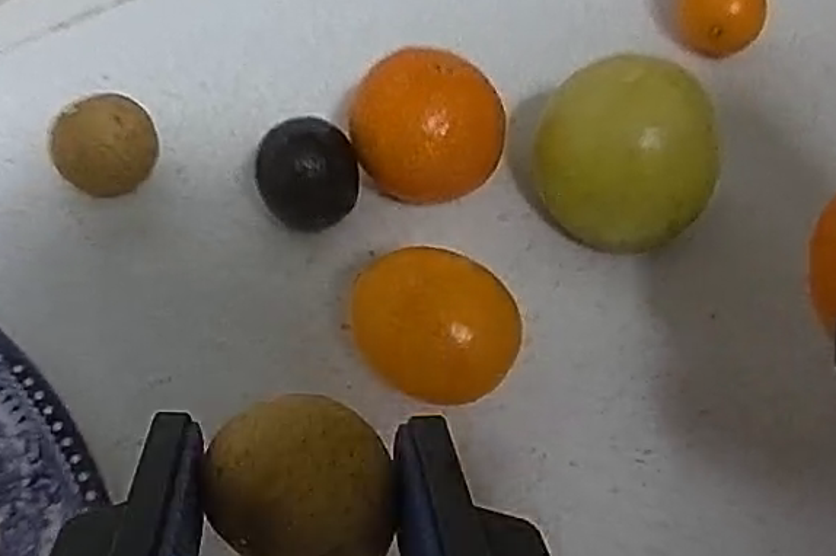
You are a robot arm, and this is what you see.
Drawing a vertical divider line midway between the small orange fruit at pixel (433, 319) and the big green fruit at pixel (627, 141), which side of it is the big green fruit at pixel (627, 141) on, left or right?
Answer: right
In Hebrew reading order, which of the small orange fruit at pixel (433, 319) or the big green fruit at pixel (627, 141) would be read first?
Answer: the big green fruit
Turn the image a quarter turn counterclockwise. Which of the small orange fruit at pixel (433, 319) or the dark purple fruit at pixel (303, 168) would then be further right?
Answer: the small orange fruit
